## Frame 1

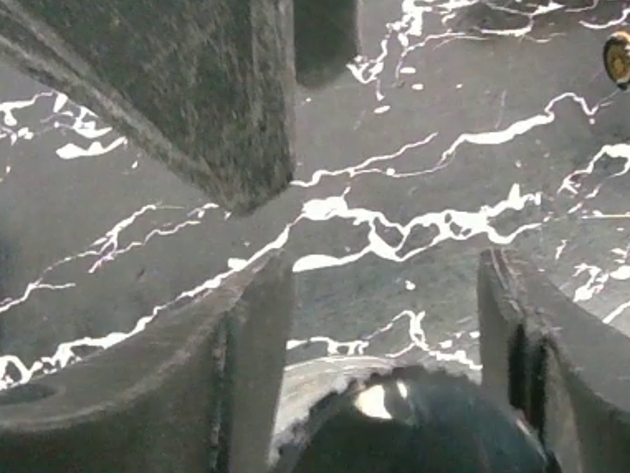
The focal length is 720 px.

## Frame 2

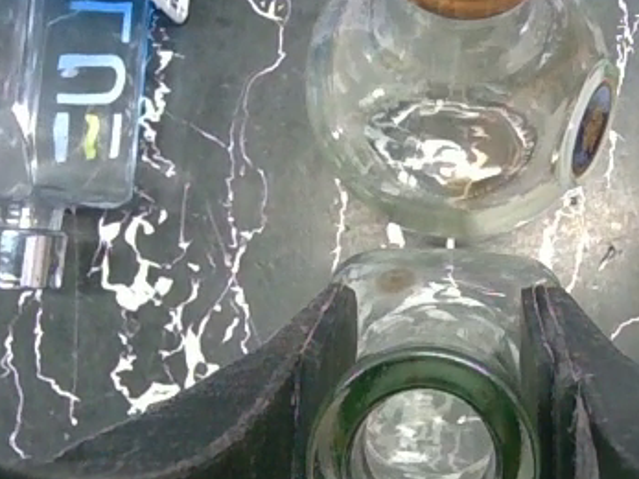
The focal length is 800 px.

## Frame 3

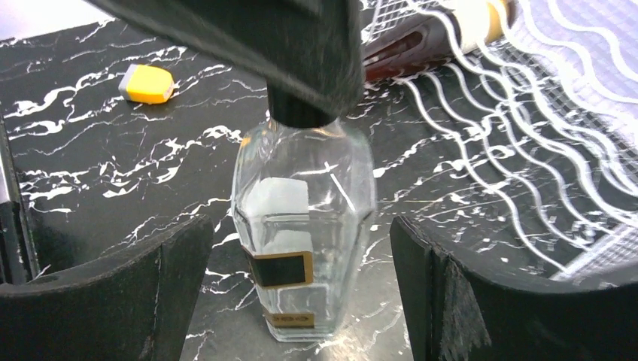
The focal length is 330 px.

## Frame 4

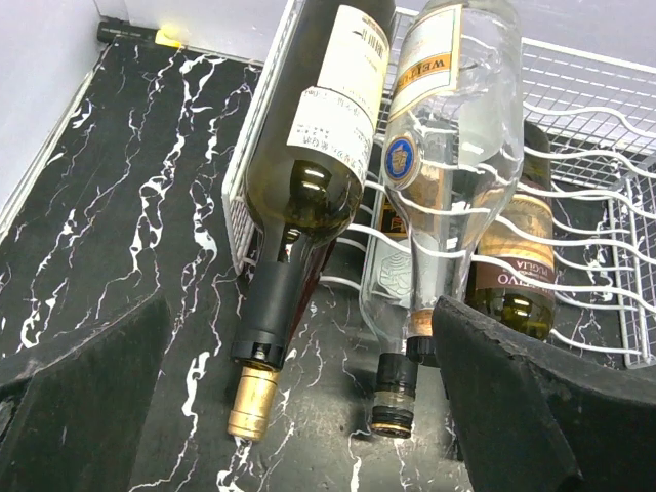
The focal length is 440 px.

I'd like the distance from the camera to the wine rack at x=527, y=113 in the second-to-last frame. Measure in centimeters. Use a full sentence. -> The camera sees the wine rack at x=527, y=113 in the second-to-last frame at a depth of 45.2 cm.
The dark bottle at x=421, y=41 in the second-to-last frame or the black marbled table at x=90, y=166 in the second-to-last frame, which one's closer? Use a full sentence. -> Of the black marbled table at x=90, y=166 in the second-to-last frame and the dark bottle at x=421, y=41 in the second-to-last frame, the lower depth value goes to the black marbled table.
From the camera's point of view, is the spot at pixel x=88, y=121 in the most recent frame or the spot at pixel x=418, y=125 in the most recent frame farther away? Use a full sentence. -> Of the spot at pixel x=418, y=125 in the most recent frame and the spot at pixel x=88, y=121 in the most recent frame, the one with the larger depth is the spot at pixel x=88, y=121 in the most recent frame.
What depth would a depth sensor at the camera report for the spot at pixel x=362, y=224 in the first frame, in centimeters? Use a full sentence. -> As far as I can tell, the spot at pixel x=362, y=224 in the first frame is 35.3 cm from the camera.
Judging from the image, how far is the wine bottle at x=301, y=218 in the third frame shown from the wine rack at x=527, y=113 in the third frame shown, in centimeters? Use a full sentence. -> The wine bottle at x=301, y=218 in the third frame shown and the wine rack at x=527, y=113 in the third frame shown sit about 44.5 cm from each other.
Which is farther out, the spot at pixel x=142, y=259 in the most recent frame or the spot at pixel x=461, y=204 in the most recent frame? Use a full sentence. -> Measured from the camera, the farther of the spot at pixel x=142, y=259 in the most recent frame and the spot at pixel x=461, y=204 in the most recent frame is the spot at pixel x=142, y=259 in the most recent frame.
